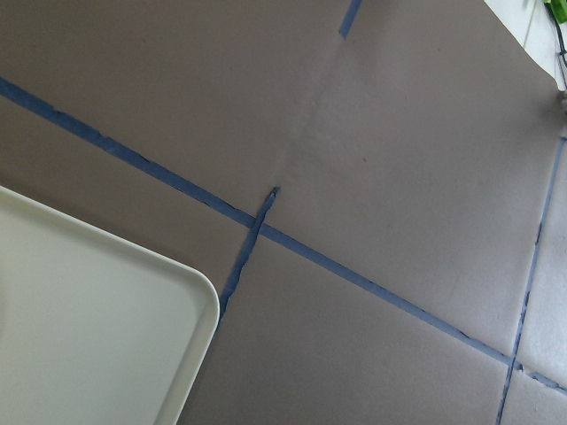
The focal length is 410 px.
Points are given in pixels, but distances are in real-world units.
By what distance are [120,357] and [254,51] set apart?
0.259 meters

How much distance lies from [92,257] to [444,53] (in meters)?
0.428

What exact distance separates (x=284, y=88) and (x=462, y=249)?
0.925 feet

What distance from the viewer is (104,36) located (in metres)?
0.286

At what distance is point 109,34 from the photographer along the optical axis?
288 mm

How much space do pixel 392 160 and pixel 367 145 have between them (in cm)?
3.7

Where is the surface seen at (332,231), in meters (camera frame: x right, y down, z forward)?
(0.045, 0.015, 0.381)

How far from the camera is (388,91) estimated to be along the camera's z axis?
0.425 metres

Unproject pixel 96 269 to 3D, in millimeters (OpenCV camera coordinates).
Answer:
(-125, 37, 275)

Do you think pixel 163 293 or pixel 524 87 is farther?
pixel 524 87

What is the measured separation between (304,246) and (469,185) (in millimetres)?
246

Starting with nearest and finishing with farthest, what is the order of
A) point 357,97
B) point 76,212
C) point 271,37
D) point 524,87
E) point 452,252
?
point 76,212 → point 271,37 → point 357,97 → point 452,252 → point 524,87

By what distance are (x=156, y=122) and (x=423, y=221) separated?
29.4 centimetres

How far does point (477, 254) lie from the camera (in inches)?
19.37

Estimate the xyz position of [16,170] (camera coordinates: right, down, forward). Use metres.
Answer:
(-0.167, -0.028, 0.256)

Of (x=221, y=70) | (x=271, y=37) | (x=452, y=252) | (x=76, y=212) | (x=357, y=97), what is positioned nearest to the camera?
(x=76, y=212)

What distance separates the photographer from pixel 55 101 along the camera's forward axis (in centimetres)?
26.9

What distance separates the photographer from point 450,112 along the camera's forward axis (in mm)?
475

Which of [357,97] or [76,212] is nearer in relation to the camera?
[76,212]

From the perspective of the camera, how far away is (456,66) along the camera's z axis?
0.485 metres

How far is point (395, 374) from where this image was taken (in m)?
0.416

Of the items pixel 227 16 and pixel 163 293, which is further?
pixel 227 16

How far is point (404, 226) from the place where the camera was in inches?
16.94
